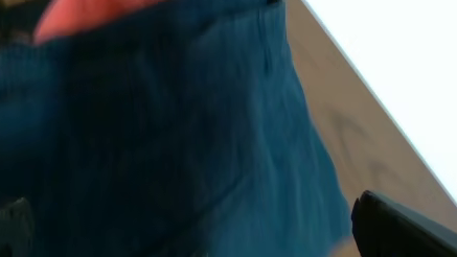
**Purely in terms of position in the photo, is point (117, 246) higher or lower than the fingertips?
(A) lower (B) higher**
A

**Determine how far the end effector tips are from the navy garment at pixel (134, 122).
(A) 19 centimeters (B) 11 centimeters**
B

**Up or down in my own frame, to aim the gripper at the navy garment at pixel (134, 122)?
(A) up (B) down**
B

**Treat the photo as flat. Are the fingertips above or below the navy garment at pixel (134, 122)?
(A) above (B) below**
B

